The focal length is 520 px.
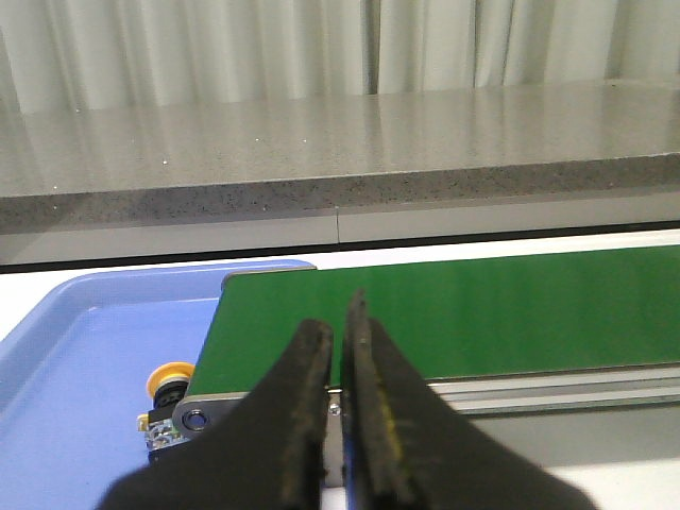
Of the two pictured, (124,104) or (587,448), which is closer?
(587,448)

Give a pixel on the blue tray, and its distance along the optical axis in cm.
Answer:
[74, 372], 43.8 cm

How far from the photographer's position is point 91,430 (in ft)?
1.222

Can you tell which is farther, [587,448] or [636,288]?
[636,288]

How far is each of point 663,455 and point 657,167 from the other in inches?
14.94

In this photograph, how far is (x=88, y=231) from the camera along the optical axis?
61.9 cm

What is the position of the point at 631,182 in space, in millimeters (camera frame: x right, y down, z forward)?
(336, -57, 607)

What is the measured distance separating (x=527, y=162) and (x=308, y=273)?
31.4 cm

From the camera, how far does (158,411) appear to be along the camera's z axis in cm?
34.4

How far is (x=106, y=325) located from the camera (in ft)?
1.650

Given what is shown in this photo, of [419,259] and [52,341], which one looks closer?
[52,341]

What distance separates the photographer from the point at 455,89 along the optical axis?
113.5 centimetres

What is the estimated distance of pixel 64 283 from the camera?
524 mm

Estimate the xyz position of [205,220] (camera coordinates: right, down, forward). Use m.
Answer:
(-0.161, -0.013, 0.619)

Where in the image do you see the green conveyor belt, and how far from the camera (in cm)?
(457, 312), 36.6 cm

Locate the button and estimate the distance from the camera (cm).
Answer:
(168, 386), 36.6 cm

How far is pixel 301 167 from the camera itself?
64.1 centimetres

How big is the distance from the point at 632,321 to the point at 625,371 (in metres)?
0.051

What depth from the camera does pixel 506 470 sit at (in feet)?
0.209

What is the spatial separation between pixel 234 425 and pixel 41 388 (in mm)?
423
